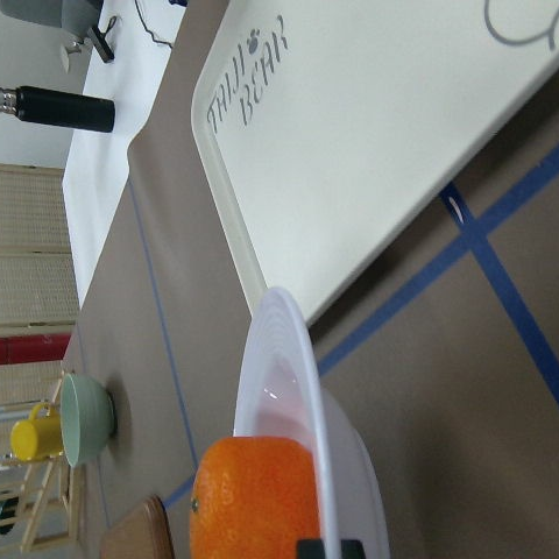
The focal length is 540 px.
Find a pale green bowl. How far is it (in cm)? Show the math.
Location: (87, 408)
Edges: (88, 376), (88, 460)
Span in pixels = 460 - 376 = 84 px
Physical span ≈ 11.8 cm
Depth = focal length * physical span / span in pixels = 540 * 11.8 / 84 = 75.9 cm
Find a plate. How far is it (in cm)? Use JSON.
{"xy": [281, 398], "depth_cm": 26.4}
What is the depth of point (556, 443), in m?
0.223
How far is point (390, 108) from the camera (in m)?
0.296
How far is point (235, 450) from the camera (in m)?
0.204
